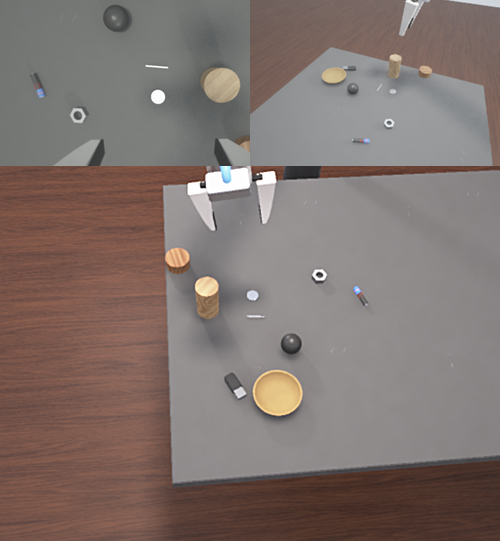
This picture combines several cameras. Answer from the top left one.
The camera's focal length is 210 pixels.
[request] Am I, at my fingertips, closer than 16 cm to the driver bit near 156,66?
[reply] No.
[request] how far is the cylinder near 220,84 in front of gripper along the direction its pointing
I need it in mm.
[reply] 128 mm.
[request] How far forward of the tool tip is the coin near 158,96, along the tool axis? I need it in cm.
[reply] 21.2 cm.
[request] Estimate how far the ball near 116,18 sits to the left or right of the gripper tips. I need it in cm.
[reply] 6.2 cm to the left.
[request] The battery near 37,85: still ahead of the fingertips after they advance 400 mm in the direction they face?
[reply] No.
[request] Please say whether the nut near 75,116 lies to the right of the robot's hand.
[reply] No.
